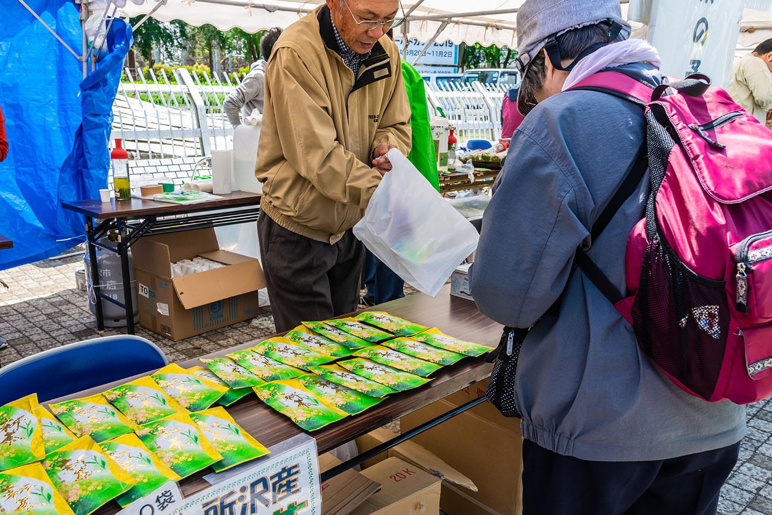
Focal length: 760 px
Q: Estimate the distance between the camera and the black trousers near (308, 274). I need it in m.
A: Estimated at 2.08 meters.
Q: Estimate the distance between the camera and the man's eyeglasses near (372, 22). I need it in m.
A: Estimated at 1.85 meters.
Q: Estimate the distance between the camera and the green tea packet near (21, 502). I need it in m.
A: Estimated at 1.17 meters.
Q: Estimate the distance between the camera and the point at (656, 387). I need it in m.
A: Estimated at 1.30 meters.
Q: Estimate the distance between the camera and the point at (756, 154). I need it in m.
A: Estimated at 1.23 meters.
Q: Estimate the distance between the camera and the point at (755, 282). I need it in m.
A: Estimated at 1.15 meters.
